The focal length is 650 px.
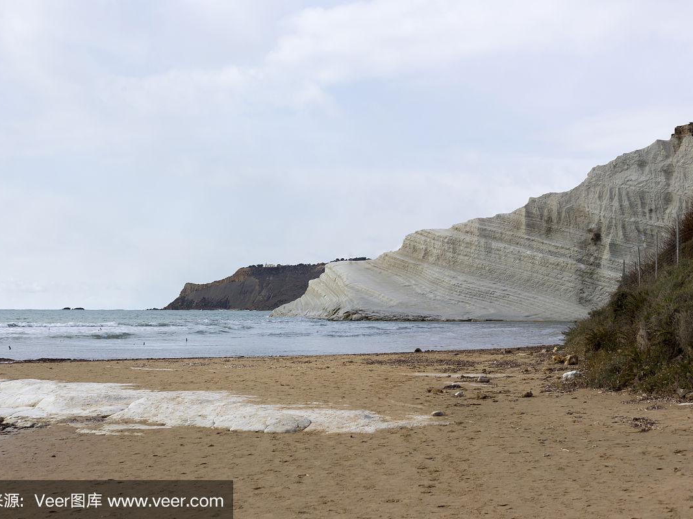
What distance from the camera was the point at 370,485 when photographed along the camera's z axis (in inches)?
182

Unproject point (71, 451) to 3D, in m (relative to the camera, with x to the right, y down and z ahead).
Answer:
(-2.47, 1.72, 5.76)

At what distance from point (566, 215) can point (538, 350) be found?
37.2 m

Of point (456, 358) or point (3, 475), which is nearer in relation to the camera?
point (3, 475)

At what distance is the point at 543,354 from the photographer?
639 inches

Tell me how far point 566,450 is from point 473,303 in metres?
44.4

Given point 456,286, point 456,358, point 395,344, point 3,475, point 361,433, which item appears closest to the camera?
point 3,475

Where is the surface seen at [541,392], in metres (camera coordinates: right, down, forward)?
(2.73, 1.86, 9.12)

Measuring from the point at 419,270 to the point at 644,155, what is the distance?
20.6 metres

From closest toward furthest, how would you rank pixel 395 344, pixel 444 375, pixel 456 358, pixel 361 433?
pixel 361 433 < pixel 444 375 < pixel 456 358 < pixel 395 344

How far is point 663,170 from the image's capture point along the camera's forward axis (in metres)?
52.2

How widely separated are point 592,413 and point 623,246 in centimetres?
4659

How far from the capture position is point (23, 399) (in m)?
8.23

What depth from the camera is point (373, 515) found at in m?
3.98

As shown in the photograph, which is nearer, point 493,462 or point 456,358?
point 493,462

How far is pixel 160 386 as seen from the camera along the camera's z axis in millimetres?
10173

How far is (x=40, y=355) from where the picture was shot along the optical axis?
20237mm

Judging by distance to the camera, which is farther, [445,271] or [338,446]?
[445,271]

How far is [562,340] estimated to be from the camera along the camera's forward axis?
75.9 ft

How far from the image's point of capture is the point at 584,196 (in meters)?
53.2

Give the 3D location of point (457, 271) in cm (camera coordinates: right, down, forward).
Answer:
(900, 98, 5280)

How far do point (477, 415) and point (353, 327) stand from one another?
31.7 m

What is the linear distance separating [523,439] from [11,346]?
923 inches
